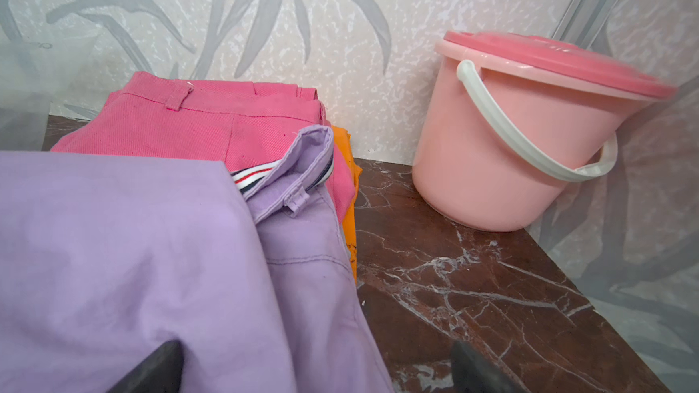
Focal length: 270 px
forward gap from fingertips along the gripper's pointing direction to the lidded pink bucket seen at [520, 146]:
18.7 cm
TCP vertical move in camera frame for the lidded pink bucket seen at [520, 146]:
up
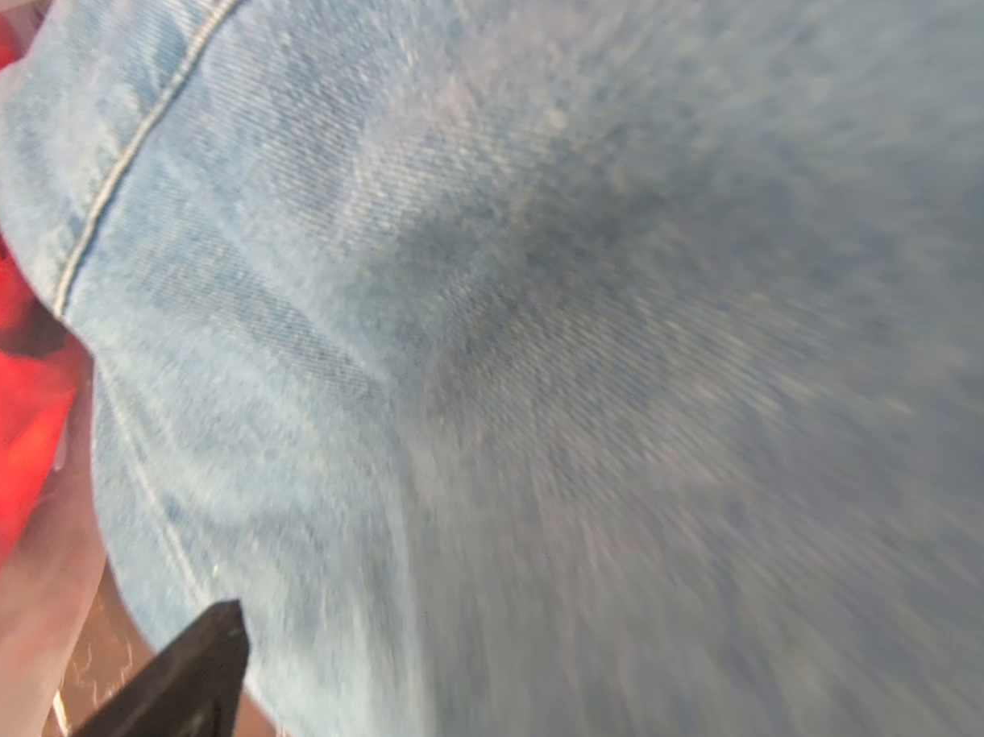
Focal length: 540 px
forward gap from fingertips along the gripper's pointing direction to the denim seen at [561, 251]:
2.6 cm
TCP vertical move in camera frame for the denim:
up
